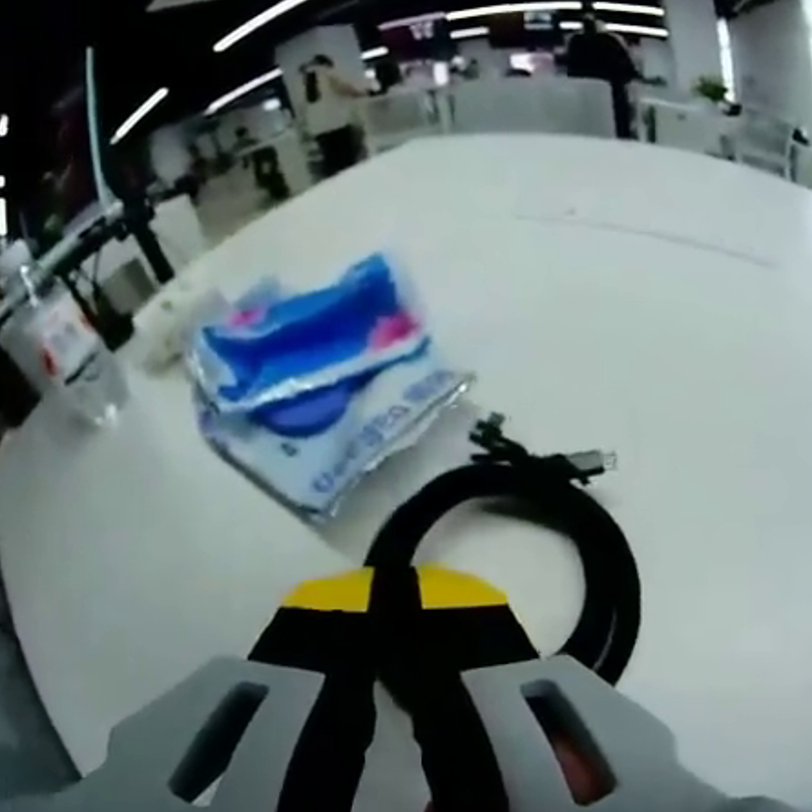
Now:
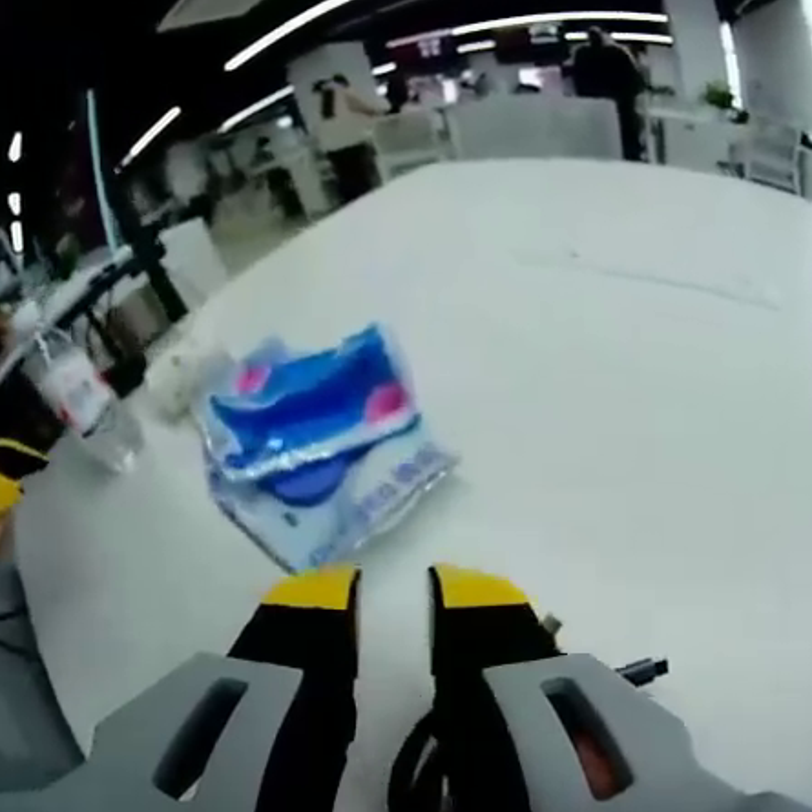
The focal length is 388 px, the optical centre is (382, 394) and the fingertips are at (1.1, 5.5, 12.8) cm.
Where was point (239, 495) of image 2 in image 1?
[233, 430]
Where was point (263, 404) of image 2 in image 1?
[261, 332]
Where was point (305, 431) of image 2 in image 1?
[305, 360]
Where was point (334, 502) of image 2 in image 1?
[339, 428]
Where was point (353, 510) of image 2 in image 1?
[361, 432]
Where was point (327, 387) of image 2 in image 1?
[329, 315]
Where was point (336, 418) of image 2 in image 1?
[339, 346]
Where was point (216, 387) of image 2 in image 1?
[210, 323]
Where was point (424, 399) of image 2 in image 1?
[433, 325]
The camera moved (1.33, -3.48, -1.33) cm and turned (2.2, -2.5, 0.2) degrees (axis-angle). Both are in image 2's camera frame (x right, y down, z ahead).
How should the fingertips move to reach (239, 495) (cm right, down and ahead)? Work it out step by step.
Same point in image 1: (233, 430)
Lens distortion: too large to triangulate
Depth: about 23.0 cm
Right of the camera: about -9.1 cm
Down from the camera: about 6.4 cm
Offset = (right, down, depth) - fingertips = (-9.1, 6.4, 23.0) - (1.1, 5.5, 12.8) = (-10.2, 0.9, 10.2) cm
Between the fingers? no
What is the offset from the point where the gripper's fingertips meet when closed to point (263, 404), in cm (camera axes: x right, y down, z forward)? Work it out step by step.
Same point in image 1: (261, 332)
Lens distortion: small
Without the rotation = (261, 332) rotated by (-2.2, 2.5, -0.2) degrees = (280, 348)
Disparity in y = 348 - 404 = -56 px
Pixels from centre = 348 - 394 = -46 px
Depth = (focal length * move down - pixels from centre * move ahead) / disparity = (388 * (-3.48) - (-46) * (-1.33)) / (-56) = (-1350.24 - 61.18) / (-56) = -1411.42 / (-56) = 25.2 cm
Right of the camera: about -8.0 cm
Down from the camera: about 0.6 cm
Offset = (right, down, depth) - fingertips = (-8.0, 0.6, 25.2) - (1.1, 5.5, 12.8) = (-9.1, -4.9, 12.4) cm
Between the fingers? no
